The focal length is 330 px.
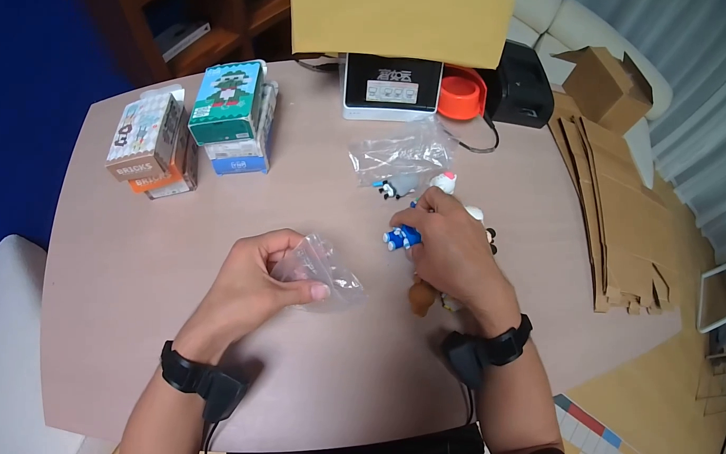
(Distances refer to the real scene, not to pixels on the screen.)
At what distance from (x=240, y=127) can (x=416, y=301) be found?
0.984ft

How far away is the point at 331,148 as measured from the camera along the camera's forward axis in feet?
1.569

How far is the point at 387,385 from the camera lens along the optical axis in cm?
36.2

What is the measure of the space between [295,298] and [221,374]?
105 mm

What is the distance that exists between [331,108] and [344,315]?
0.330m

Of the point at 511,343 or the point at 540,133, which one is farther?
the point at 540,133

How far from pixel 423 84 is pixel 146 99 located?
0.406 m

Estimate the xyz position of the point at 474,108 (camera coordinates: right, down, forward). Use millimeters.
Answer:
(189, -201, 499)

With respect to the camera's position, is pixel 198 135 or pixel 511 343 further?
pixel 198 135

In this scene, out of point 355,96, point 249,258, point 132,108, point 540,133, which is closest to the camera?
point 249,258

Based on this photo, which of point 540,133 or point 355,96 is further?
point 540,133

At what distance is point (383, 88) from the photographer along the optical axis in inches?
18.53

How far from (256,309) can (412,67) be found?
0.403 m

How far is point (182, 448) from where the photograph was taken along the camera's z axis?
0.778 feet

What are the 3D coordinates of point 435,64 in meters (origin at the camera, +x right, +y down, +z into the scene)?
(0.114, -0.250, 0.445)

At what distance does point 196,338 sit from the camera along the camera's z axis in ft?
0.865

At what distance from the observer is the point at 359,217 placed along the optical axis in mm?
444

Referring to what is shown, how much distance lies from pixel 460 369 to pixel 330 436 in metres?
0.172

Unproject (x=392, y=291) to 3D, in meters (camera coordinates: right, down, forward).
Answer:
(0.038, 0.081, 0.406)

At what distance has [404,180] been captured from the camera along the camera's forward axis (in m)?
0.453

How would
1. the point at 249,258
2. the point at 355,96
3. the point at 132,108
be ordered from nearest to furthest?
the point at 249,258 < the point at 132,108 < the point at 355,96

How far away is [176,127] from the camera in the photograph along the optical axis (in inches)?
14.74

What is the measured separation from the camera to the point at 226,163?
42.3 centimetres
